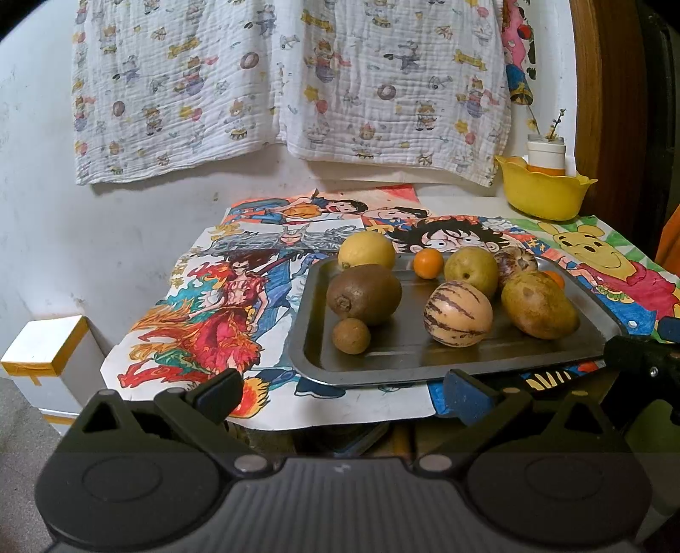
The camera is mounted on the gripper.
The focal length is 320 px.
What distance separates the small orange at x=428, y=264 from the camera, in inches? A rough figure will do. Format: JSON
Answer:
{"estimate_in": 13}
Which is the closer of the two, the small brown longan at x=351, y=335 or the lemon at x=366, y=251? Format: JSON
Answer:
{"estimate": "small brown longan"}
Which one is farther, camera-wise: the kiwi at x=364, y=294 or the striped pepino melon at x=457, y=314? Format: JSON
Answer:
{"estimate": "kiwi"}
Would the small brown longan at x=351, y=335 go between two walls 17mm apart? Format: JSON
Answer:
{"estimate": false}
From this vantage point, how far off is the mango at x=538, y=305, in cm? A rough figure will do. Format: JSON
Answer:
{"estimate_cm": 21}
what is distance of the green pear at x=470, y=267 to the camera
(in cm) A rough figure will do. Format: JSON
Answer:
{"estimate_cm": 26}
